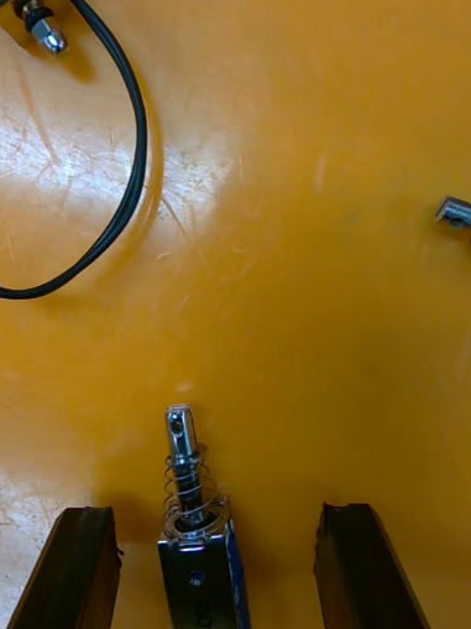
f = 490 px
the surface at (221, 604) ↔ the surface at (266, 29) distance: 0.11 meters
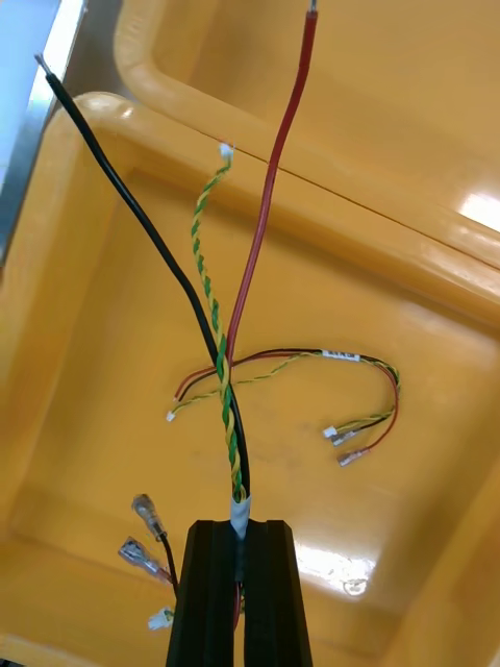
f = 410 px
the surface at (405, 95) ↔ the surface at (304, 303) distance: 0.13 meters
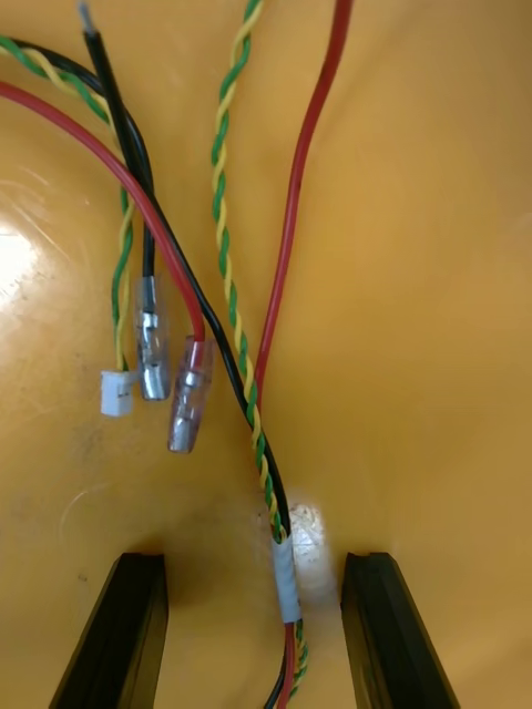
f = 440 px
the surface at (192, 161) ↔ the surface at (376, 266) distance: 0.04 meters
